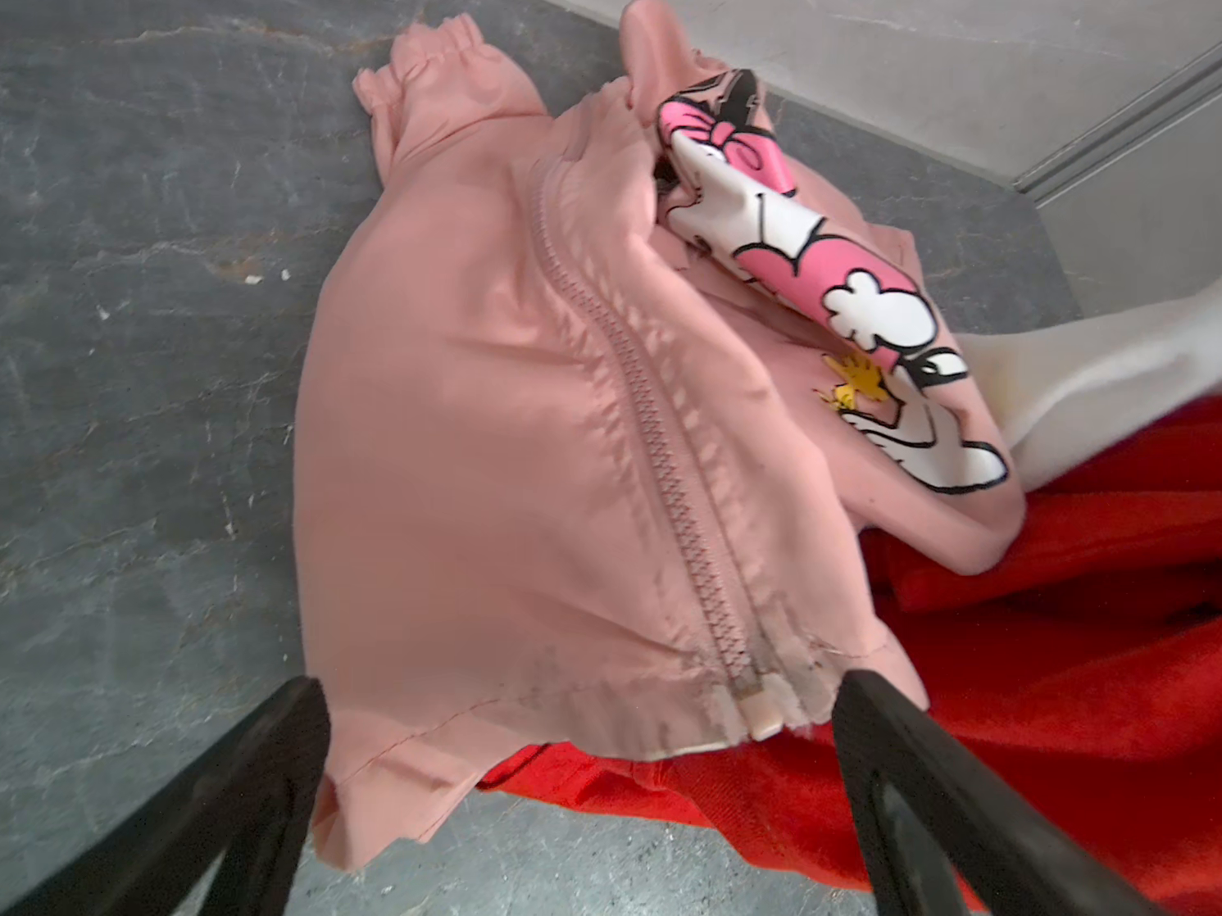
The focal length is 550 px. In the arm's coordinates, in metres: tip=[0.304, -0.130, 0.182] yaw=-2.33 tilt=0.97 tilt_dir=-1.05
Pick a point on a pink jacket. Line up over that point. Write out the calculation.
Pink jacket: at (605, 442)
Where the gripper would land: (423, 698)
Gap right in the image: about 0.021 m
Gap up in the image: about 0.063 m
Image right, in the arm's axes = (cos(yaw), sin(yaw)) = (cos(-2.33), sin(-2.33)) = (-0.688, -0.725)
Image up, in the arm's axes = (-sin(yaw), cos(yaw)) = (0.725, -0.688)
Move = gap right * image right + gap up * image up = 0.021 * (-0.688, -0.725) + 0.063 * (0.725, -0.688) = (0.031, -0.059) m
New position = tip + move = (0.304, -0.130) + (0.031, -0.059) = (0.335, -0.189) m
Distance to move = sqrt(0.031^2 + (-0.059)^2) = 0.067 m
Lined up before the move (within 0.02 m)? 0.067 >= 0.02, so no
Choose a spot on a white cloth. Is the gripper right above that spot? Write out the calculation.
White cloth: at (1058, 405)
Where the gripper would land: (423, 698)
Gap right in the image: about 0.139 m
Gap up in the image: about 0.071 m
Image right, in the arm's axes = (cos(yaw), sin(yaw)) = (cos(-2.33), sin(-2.33)) = (-0.688, -0.725)
Image up, in the arm's axes = (-sin(yaw), cos(yaw)) = (0.725, -0.688)
Move = gap right * image right + gap up * image up = 0.139 * (-0.688, -0.725) + 0.071 * (0.725, -0.688) = (-0.044, -0.150) m
New position = tip + move = (0.304, -0.130) + (-0.044, -0.150) = (0.260, -0.280) m
Distance to move = sqrt((-0.044)^2 + (-0.150)^2) = 0.156 m
Lined up (within 0.02 m)? 0.156 >= 0.02, so no
